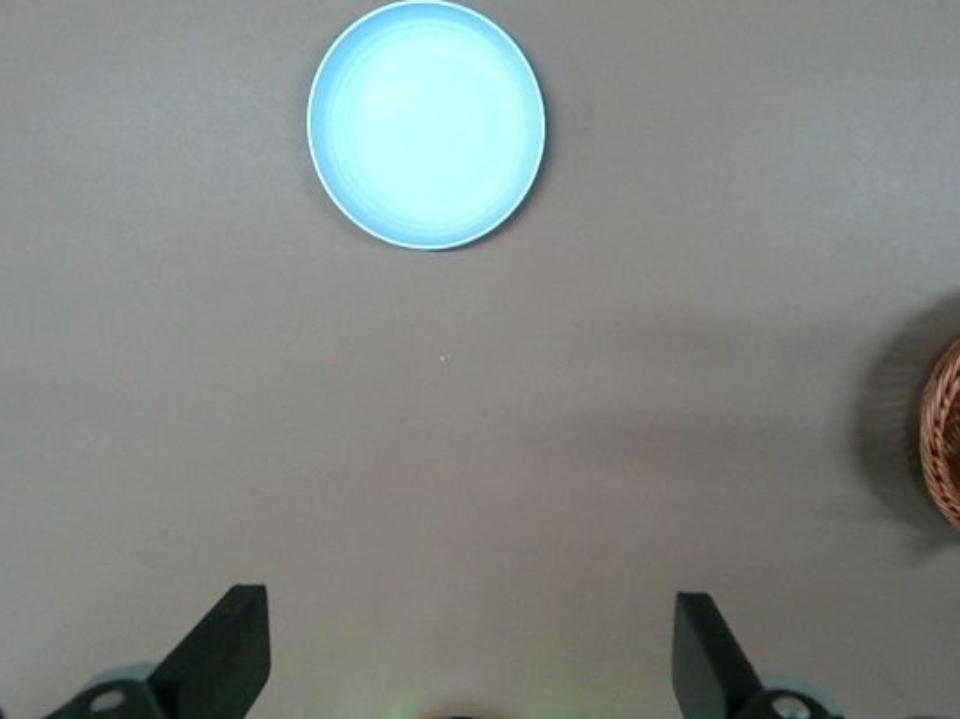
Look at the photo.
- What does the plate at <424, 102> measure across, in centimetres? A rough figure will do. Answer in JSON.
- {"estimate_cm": 20}
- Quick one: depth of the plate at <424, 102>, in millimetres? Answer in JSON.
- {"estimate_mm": 584}
